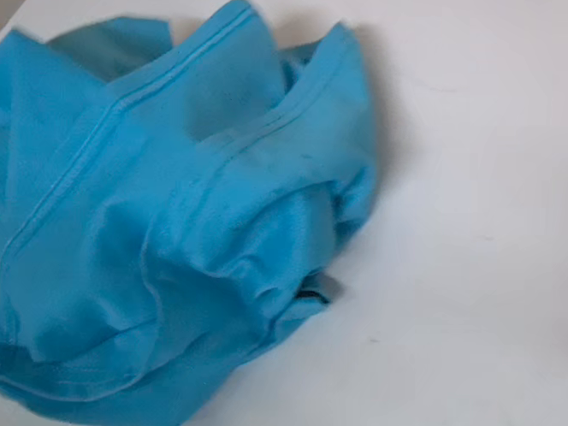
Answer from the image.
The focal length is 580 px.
i need the depth for the turquoise-blue cloth at (164, 215)
Tell me briefly. 35.0 cm.
80 cm: is point (417, 288) farther than that from the camera? no
Using depth, how far is the turquoise-blue cloth at (164, 215) from point (499, 121)? Tell me briefly. I get 20.0 cm.
Would you say point (437, 66) sits under 20 cm away from the camera? no
In the actual world, point (198, 387) is how far from point (417, 288)? Tell me briefly. My estimate is 13.1 cm.
